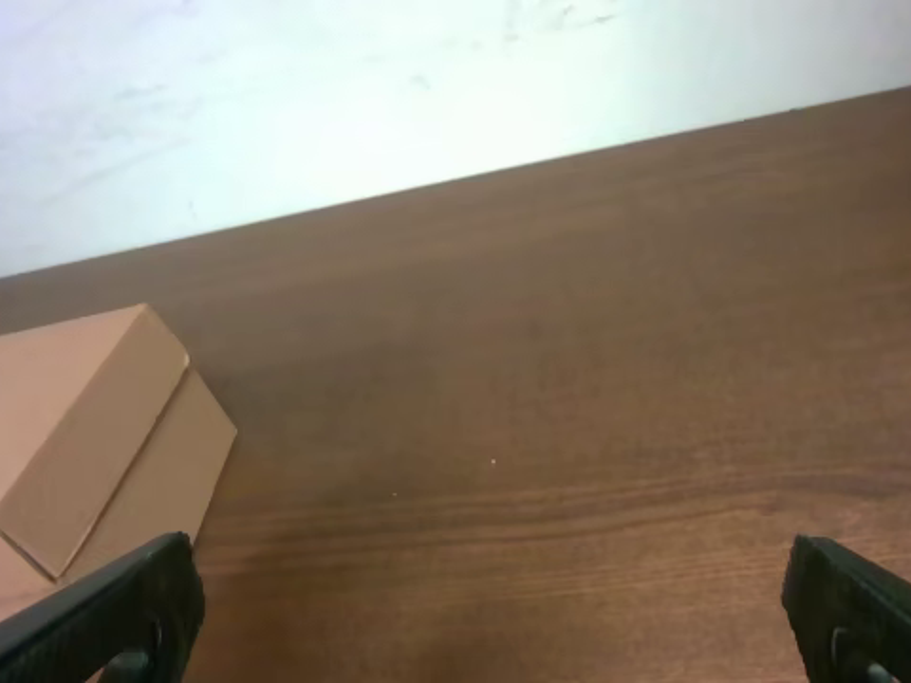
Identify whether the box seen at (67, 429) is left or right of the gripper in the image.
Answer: Confirmed: left.
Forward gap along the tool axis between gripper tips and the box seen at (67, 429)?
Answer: 13.7 cm ahead.
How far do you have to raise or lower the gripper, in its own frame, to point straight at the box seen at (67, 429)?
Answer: Move the gripper 6.5 cm down.
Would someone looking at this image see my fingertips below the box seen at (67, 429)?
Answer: Yes.
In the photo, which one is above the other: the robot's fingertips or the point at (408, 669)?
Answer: The robot's fingertips appear above the point at (408, 669) in the photo.
